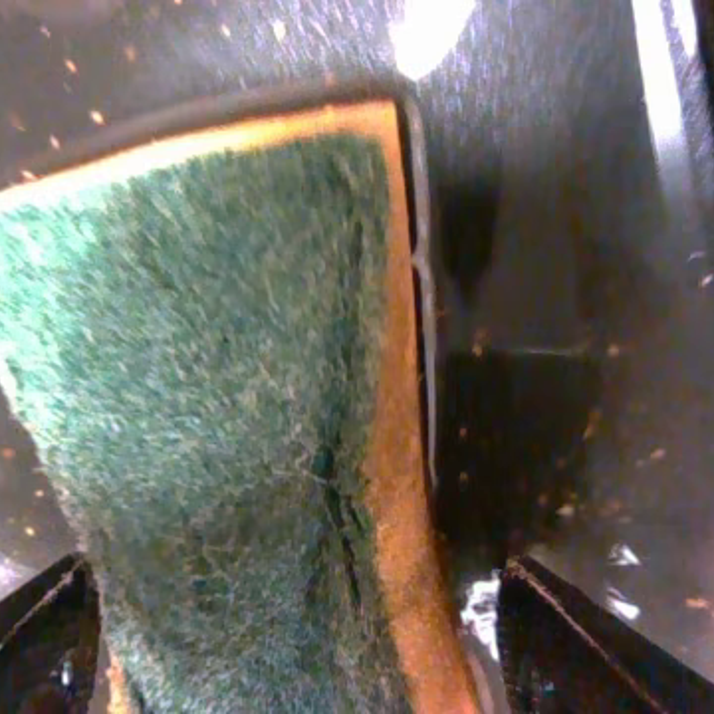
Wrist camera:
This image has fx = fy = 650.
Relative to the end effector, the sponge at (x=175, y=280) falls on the left.
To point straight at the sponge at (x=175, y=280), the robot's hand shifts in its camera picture up.
